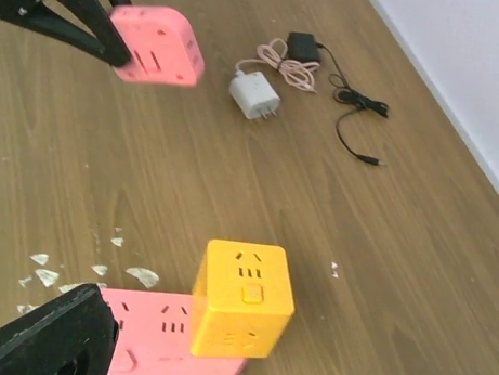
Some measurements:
(1) hmm, the white charger at (251, 90)... left of my hand or right?
(A) right
(B) left
Solution: (B)
(2) hmm, the small pink block at (158, 34)... left of my hand or right?
(A) left
(B) right
Solution: (A)
(3) hmm, the yellow cube at (241, 291)... left of my hand or right?
(A) right
(B) left
Solution: (B)
(4) What forward advance puts the fingertips level with the yellow cube at (241, 291)?
(A) 14 cm
(B) 21 cm
Solution: (A)
